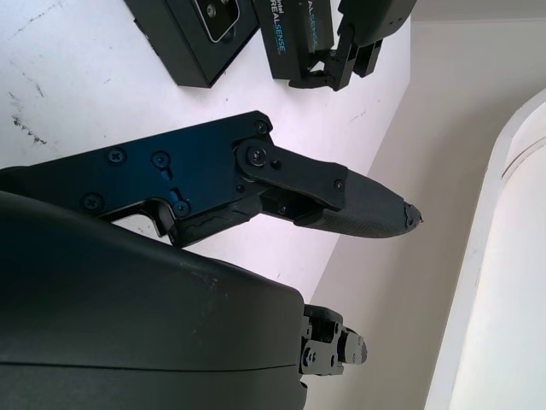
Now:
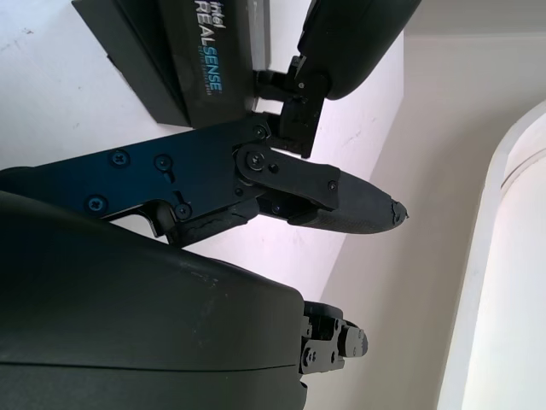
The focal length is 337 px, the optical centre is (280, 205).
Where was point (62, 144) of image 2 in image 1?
[94, 98]
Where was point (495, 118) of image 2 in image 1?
[500, 104]
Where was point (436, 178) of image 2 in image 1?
[439, 162]
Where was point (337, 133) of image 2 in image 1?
[342, 112]
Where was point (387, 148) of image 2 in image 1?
[392, 132]
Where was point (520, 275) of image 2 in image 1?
[518, 258]
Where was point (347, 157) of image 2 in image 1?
[351, 137]
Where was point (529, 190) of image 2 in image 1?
[531, 176]
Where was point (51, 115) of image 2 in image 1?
[86, 71]
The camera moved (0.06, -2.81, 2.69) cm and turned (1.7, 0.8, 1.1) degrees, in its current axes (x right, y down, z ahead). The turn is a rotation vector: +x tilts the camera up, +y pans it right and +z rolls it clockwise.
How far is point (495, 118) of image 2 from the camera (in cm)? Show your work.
In image 1: (500, 104)
Lens distortion: small
With the camera's turn undone = (500, 104) rotated by (-1.7, -0.8, -1.1) degrees = (490, 112)
Shift in y = 112 − 118 = -6 px, too small to triangulate
Estimated depth ≈ 102.1 cm
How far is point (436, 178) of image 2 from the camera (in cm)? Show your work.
In image 1: (439, 162)
Lens distortion: small
With the camera's turn undone = (439, 162) rotated by (-1.7, -0.8, -1.1) degrees = (432, 169)
Shift in y = 169 − 178 = -9 px, too small to triangulate
Estimated depth ≈ 98.8 cm
